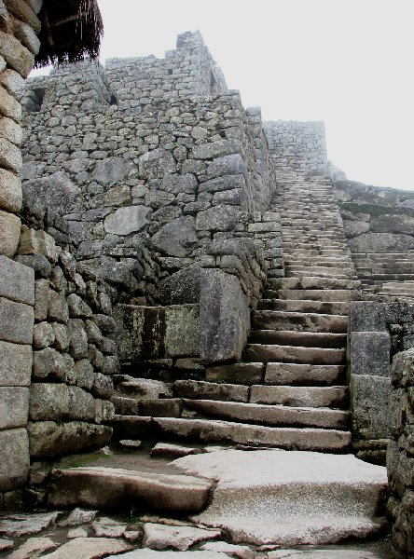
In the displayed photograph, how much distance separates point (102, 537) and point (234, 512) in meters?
0.76

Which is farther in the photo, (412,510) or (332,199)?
(332,199)

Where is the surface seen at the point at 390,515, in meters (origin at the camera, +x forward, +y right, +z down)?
(2.63, 0.98, 1.26)

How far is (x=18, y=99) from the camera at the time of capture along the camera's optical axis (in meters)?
3.56

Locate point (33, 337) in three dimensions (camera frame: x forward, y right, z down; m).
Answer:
(3.25, -1.15, 0.38)

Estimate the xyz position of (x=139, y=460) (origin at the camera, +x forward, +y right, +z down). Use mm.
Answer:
(3879, -532, 1426)

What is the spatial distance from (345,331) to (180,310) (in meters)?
2.06

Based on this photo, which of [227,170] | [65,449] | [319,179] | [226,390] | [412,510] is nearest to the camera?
[412,510]

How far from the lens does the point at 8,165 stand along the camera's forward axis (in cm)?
334

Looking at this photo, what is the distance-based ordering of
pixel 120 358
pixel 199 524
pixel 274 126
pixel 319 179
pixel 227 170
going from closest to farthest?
pixel 199 524
pixel 120 358
pixel 227 170
pixel 319 179
pixel 274 126

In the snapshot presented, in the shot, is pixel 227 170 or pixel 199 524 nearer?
pixel 199 524

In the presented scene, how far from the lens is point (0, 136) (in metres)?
3.32

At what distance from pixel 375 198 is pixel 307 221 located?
5264mm

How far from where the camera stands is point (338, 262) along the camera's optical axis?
8.53 meters

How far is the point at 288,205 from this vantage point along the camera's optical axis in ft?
40.4

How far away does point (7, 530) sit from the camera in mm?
2631

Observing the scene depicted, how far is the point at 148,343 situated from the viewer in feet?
19.6

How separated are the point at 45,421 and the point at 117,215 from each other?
5.86 m

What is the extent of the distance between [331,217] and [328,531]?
9.55m

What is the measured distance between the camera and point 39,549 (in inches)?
96.0

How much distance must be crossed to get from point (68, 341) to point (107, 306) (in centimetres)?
85

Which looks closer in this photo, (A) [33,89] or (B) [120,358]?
(B) [120,358]

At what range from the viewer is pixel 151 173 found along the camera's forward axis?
8.81 meters
